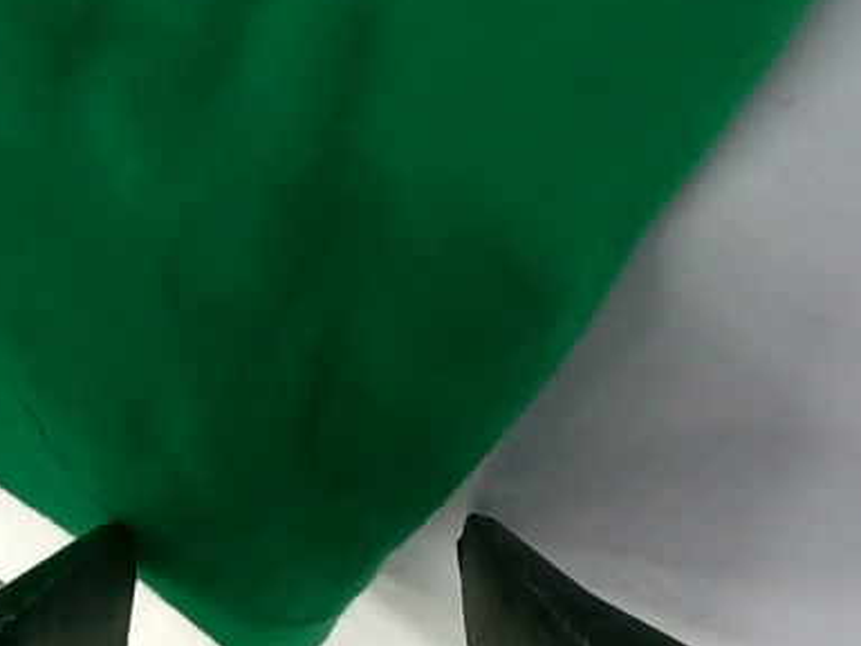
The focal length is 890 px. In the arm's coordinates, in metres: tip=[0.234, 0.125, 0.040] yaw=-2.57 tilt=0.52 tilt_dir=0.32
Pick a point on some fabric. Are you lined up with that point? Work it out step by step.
Fabric: pixel (229, 194)
Where the gripper would land: (296, 538)
Offset right in the picture ≈ -0.005 m
Offset up in the picture ≈ 0.064 m
Picture right, in the arm's axes = (cos(yaw), sin(yaw)) = (cos(-2.57), sin(-2.57)) = (-0.841, -0.541)
Picture up, in the arm's axes = (-sin(yaw), cos(yaw)) = (0.541, -0.841)
Move = offset right × picture right + offset up × picture up = -0.005 × (-0.841, -0.541) + 0.064 × (0.541, -0.841) = (0.039, -0.051) m
New position = tip + move = (0.234, 0.125) + (0.039, -0.051) = (0.273, 0.074) m
Length of the move = √(0.039² + (-0.051)²) = 0.064 m
Lined up (within 0.02 m)? 0.064 ≥ 0.02, so no
